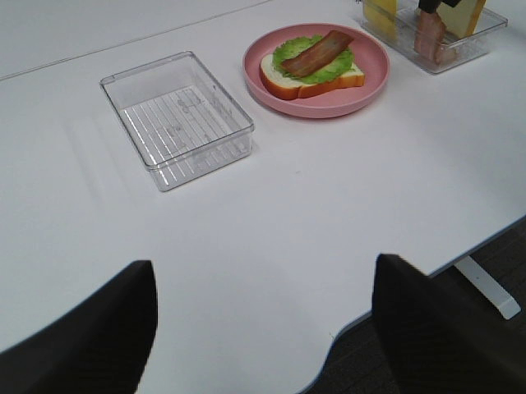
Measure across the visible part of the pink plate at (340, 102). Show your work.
Physical size ≈ 20.5 cm
Edge pixels: (244, 71), (388, 71)
Size in the image = 388 - 244 = 144 px
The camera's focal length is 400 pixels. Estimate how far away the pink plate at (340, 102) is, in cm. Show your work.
Depth = focal length · physical size / size in the image = 400 · 20.5 / 144 = 56.9 cm
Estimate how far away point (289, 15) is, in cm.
73.6
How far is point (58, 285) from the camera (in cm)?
39.6
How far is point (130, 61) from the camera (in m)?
0.649
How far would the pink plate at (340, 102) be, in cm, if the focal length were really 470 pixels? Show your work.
Depth = focal length · physical size / size in the image = 470 · 20.5 / 144 = 66.9 cm
